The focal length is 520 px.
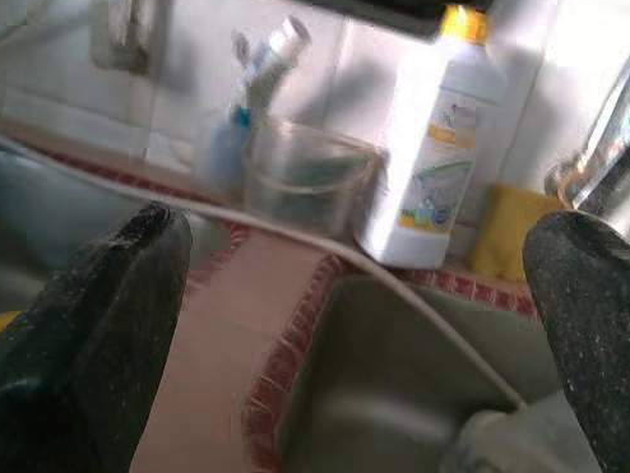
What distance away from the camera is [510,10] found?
475 millimetres

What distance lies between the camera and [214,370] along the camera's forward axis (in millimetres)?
256

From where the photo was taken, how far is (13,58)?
0.573 m

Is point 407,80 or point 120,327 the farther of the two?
point 407,80

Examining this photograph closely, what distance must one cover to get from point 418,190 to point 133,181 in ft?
0.909

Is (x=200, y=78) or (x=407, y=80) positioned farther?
(x=200, y=78)

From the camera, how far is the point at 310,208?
0.440 m

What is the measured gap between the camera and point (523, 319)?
0.462 m

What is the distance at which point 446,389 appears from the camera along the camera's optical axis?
1.591 ft

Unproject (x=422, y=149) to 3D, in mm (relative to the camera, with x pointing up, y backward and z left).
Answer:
(72, -422, -89)

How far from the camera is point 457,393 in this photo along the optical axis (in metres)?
0.484

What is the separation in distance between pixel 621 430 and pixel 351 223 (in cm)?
41.4

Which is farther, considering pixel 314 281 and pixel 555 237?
pixel 314 281

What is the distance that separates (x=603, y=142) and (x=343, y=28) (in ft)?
0.876

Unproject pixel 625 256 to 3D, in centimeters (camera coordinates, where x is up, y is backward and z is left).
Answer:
(-0.3, -7.7, -4.7)

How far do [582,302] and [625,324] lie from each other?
0.011m

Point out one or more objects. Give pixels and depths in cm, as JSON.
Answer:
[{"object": "white bottle", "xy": [438, 147], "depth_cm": 42.4}]

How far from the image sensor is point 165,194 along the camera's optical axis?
0.494m
